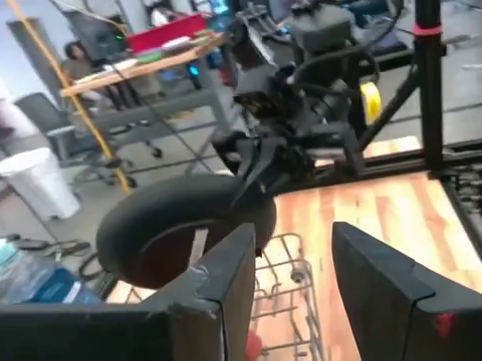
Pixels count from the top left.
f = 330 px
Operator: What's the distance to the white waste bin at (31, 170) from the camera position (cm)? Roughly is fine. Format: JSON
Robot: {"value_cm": 237}
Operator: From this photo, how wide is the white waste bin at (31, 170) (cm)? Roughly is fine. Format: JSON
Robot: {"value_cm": 35}
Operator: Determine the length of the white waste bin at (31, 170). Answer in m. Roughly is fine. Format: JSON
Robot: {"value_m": 0.61}
